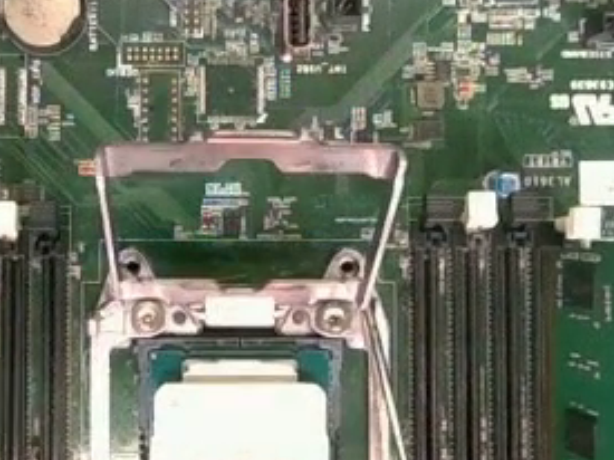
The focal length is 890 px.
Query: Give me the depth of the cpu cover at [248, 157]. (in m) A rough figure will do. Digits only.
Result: 0.22
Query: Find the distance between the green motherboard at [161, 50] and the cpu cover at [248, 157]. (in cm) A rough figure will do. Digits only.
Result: 4
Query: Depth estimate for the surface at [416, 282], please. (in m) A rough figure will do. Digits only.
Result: 0.23
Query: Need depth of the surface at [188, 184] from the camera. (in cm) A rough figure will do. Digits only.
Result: 22
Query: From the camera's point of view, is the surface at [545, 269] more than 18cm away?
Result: Yes
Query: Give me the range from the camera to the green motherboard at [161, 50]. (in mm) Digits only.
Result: 225
